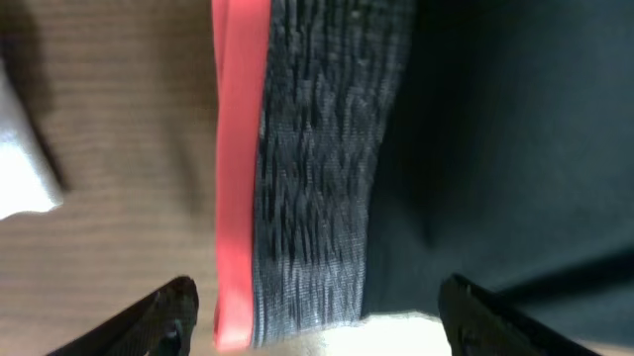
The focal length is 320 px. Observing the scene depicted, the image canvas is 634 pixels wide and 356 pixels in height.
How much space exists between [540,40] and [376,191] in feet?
0.214

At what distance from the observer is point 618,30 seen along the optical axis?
8.9cm

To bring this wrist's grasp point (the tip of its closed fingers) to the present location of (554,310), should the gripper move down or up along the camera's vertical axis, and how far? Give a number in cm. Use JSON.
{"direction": "down", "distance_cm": 1.9}

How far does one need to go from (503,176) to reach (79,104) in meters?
0.143

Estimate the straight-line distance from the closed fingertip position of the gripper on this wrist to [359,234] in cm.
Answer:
3.0

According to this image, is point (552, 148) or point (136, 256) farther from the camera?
point (136, 256)

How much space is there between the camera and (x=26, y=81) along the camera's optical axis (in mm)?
102

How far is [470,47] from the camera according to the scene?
0.302 ft

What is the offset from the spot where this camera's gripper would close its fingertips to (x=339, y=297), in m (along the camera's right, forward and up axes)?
(0.009, 0.030, -0.013)

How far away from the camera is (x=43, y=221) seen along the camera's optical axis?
0.121 meters

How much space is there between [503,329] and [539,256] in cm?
7.1

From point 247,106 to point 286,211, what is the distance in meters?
0.037

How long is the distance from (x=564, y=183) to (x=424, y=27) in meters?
0.072

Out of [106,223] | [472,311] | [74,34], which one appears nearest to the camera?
[472,311]

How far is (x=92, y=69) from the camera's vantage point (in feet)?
0.330

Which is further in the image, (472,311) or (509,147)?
(509,147)

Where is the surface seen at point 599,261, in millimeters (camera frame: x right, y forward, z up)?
(105, 119, -31)

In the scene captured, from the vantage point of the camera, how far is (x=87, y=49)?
0.098 m

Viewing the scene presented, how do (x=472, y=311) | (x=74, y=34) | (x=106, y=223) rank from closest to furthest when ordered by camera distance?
(x=472, y=311) → (x=74, y=34) → (x=106, y=223)

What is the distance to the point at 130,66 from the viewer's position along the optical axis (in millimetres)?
100

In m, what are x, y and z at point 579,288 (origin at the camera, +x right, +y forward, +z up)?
(0.101, 0.124, -0.043)

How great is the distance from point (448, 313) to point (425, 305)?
4.0 centimetres

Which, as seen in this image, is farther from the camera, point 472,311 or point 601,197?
point 601,197

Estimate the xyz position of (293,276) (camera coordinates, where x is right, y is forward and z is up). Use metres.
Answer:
(-0.009, 0.117, -0.036)

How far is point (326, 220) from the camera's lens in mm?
113

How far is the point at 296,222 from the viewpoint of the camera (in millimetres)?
111

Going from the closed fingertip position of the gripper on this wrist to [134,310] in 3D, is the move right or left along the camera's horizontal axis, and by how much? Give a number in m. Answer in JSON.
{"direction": "left", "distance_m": 0.040}
